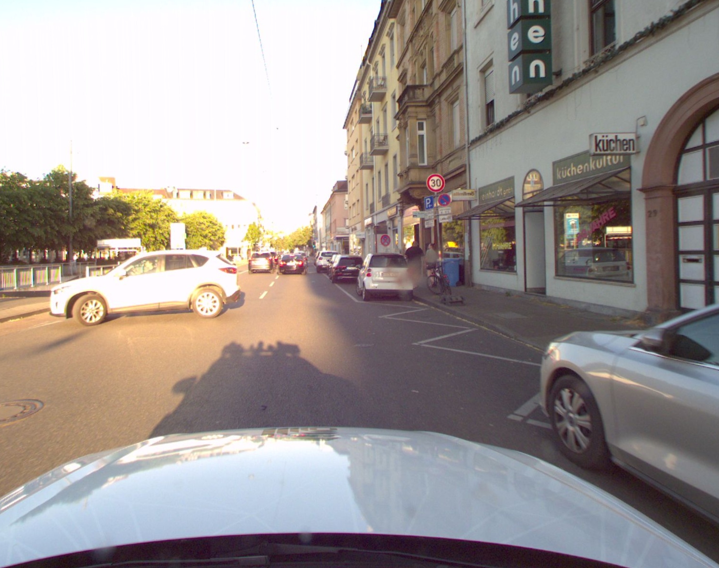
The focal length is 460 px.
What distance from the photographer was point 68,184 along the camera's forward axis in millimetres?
33483

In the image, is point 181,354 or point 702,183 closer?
point 181,354

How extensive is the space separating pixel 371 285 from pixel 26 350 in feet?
32.2

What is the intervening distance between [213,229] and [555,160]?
176 feet

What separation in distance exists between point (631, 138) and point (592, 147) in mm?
705

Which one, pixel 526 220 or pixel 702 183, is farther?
pixel 526 220

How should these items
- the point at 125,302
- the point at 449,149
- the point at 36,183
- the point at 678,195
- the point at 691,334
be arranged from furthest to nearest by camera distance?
the point at 36,183 → the point at 449,149 → the point at 125,302 → the point at 678,195 → the point at 691,334

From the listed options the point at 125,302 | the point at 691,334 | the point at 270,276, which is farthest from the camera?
the point at 270,276

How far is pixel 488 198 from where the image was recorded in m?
16.2

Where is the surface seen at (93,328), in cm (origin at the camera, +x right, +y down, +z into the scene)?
(-600, 100, 972)

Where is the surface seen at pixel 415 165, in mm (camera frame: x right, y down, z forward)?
(2463, -5497, 21930)

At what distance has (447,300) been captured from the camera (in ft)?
43.6

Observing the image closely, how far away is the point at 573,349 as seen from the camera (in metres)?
3.68

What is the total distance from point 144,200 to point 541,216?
40.2m

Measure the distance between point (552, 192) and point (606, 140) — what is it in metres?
2.09

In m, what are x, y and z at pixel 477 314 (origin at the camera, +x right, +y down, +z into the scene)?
(2.65, 0.66, 11.43)

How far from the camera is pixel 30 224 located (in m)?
30.1

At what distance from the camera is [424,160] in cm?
2218

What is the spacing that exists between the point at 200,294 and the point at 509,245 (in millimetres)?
9381

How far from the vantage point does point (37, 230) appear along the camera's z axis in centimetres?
3014

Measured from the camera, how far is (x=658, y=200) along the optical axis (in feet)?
29.8

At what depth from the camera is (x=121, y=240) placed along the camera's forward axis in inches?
1555
